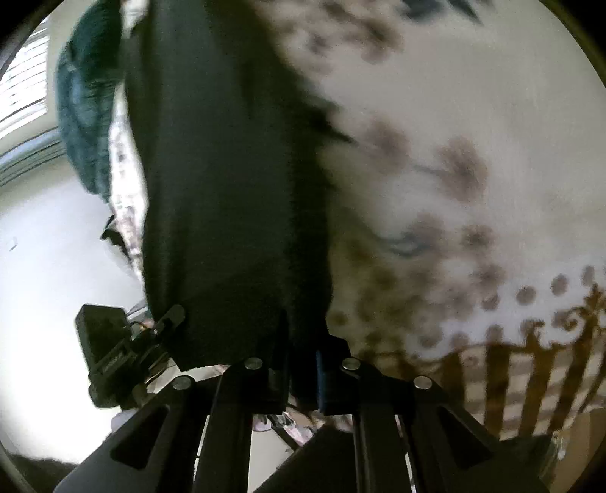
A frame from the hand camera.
Prompt: How far off is pixel (x=297, y=138) from whoever took this picture? (in millimetres)
Response: 124 millimeters

Prompt: please estimate depth for pixel (x=274, y=182)
(in millimetres)
Response: 141 millimeters

Prompt: How far does the camera sit from pixel (x=275, y=178)? (in millimetres)
Response: 140 millimeters

Prompt: in the picture how much farther away pixel (x=310, y=267) is than pixel (x=452, y=262)
(in millimetres)
Response: 54 millimeters

Prompt: Which is more close to camera, pixel (x=275, y=147) or pixel (x=450, y=261)?
Response: Pixel (x=450, y=261)

Prompt: Measure the straight-line distance from pixel (x=310, y=267) to pixel (x=275, y=147). (in millimetres)
Response: 78 millimeters

